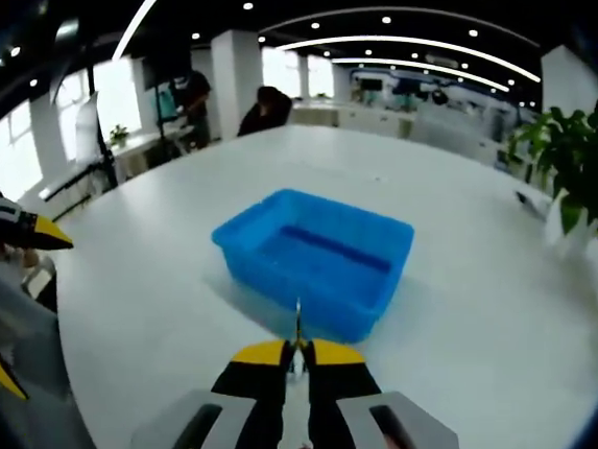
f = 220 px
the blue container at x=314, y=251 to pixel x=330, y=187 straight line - 191 millimeters
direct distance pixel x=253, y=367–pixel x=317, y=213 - 208 millimeters
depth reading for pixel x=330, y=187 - 413 millimeters
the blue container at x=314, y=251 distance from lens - 256 millimeters
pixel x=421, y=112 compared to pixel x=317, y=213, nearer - pixel x=317, y=213
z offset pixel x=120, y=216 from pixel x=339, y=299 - 225 millimeters
